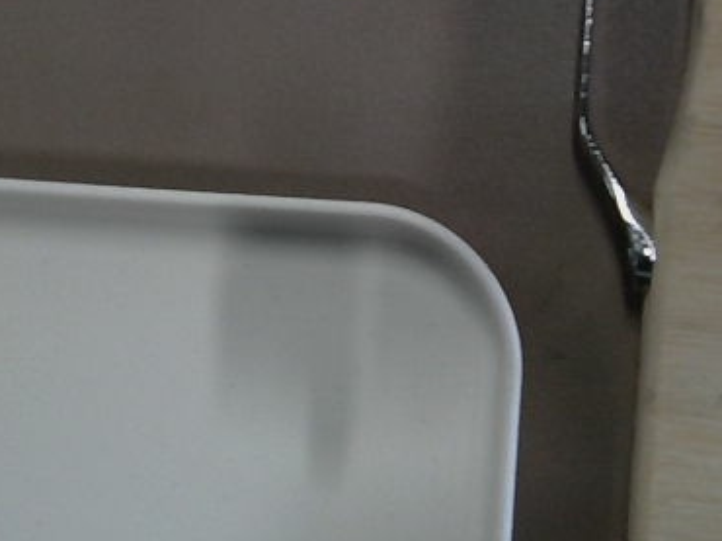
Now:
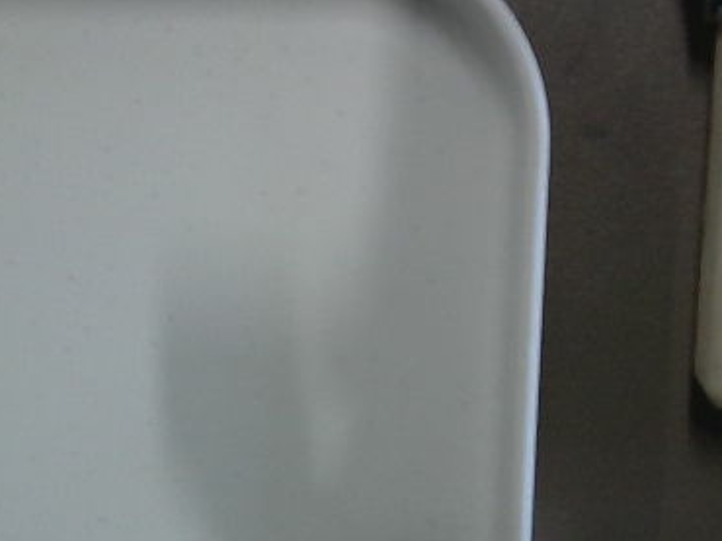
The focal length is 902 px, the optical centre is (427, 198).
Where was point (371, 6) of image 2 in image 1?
[397, 257]
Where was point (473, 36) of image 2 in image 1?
[470, 283]
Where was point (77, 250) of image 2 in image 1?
[172, 425]
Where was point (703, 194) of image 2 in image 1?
[635, 406]
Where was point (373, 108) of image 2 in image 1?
[396, 331]
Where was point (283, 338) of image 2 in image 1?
[324, 498]
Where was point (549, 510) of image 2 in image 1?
out of view
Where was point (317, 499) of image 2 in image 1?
out of view
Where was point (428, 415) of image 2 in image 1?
out of view
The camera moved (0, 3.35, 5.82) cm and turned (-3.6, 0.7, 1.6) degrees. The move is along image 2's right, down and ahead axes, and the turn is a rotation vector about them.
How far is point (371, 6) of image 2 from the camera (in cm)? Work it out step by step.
In image 1: (397, 257)
Lens distortion: small
Without the rotation = (397, 257) rotated by (3.6, -0.7, -1.6) degrees = (387, 201)
Shift in y = 201 - 6 = 195 px
Pixels from centre = 201 - 198 = 3 px
Depth = (focal length * move down - pixels from centre * move ahead) / shift = (902 * 3.35 - 3 * 5.82) / 195 = (3021.7 - 17.46) / 195 = 3004.24 / 195 = 15.4 cm
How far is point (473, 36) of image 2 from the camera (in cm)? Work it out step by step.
In image 1: (470, 283)
Lens distortion: small
Without the rotation = (470, 283) rotated by (3.6, -0.7, -1.6) degrees = (460, 225)
Shift in y = 225 - 36 = 189 px
Pixels from centre = 225 - 198 = 27 px
Depth = (focal length * move down - pixels from centre * move ahead) / shift = (902 * 3.35 - 27 * 5.82) / 189 = (3021.7 - 157.14) / 189 = 2864.56 / 189 = 15.2 cm
